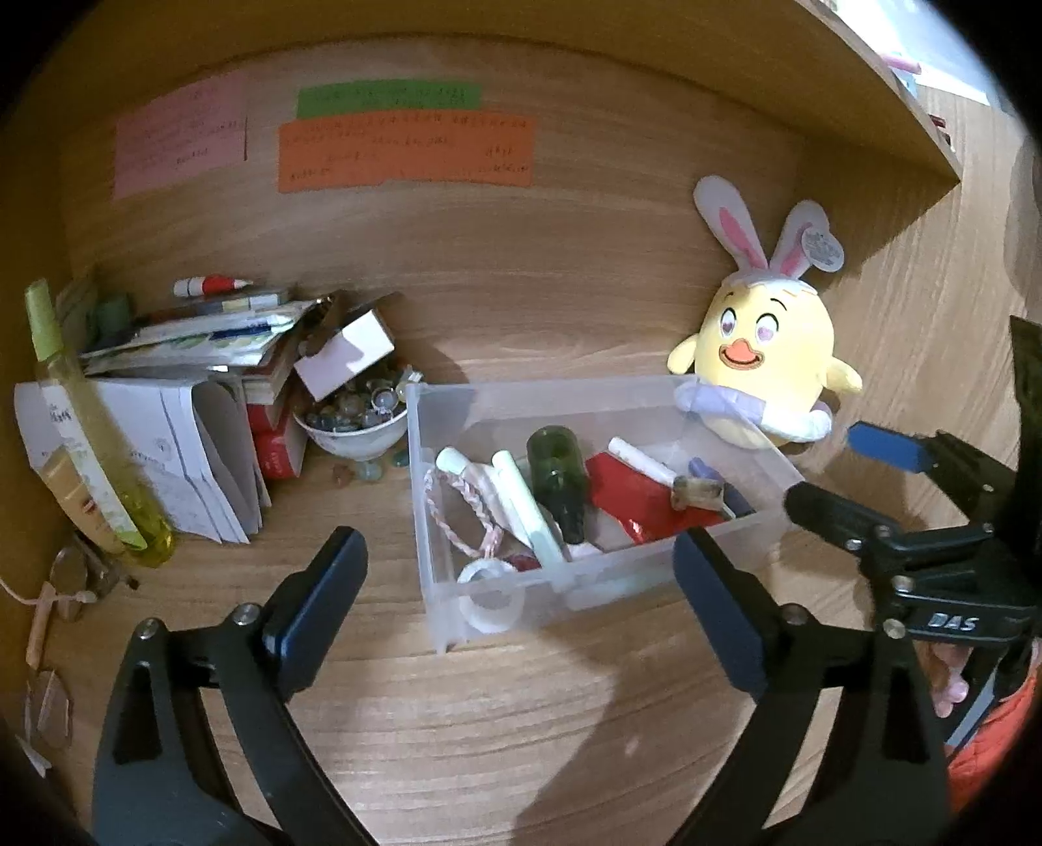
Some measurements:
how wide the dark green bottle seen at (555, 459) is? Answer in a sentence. A gripper closing on the dark green bottle seen at (555, 459) needs an opening of about 1.5 in.
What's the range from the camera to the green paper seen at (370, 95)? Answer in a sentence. The depth of the green paper seen at (370, 95) is 8.4 in.
